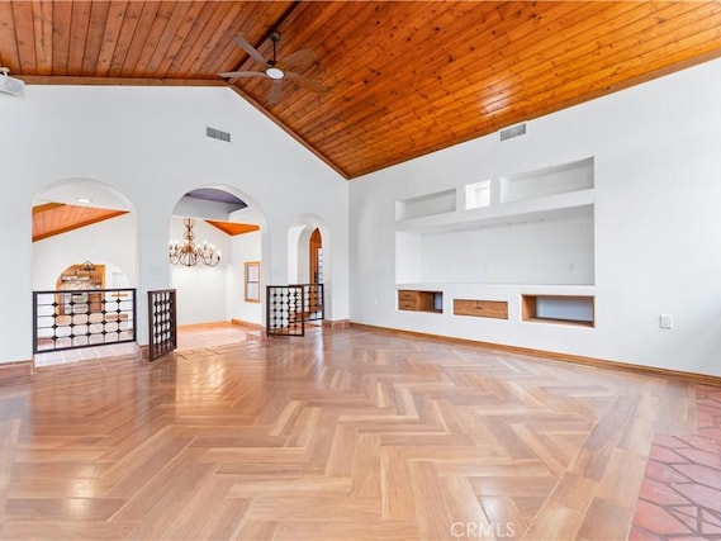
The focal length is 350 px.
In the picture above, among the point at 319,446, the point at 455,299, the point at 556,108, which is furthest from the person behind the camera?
the point at 455,299

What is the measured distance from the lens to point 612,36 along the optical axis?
10.8 ft

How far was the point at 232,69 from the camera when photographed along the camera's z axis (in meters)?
5.03

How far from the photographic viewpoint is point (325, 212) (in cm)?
692

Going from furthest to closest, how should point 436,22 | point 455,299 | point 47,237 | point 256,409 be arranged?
point 47,237, point 455,299, point 436,22, point 256,409

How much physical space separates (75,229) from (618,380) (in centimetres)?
1135

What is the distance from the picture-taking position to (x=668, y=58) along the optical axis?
3.39 meters

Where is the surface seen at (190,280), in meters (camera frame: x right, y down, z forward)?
(-4.56, 0.27, 9.69)

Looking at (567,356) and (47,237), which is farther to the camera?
(47,237)

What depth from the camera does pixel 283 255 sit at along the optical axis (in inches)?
245

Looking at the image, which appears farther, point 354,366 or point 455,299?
point 455,299

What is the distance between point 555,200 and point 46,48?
19.6ft

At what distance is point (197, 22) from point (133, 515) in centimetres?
446

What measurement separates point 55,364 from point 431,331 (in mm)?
5121

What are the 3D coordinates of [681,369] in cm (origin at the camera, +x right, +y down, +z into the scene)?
(327, 101, 344)

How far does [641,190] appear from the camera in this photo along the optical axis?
3.68m

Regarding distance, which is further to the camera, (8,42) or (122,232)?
(122,232)

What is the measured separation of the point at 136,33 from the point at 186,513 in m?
4.61

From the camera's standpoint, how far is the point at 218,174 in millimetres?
5479

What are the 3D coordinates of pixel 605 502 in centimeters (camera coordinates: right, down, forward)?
(117, 111, 163)

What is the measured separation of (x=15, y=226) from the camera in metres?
4.02

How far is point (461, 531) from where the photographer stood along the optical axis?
147cm

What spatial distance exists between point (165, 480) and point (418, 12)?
441 centimetres
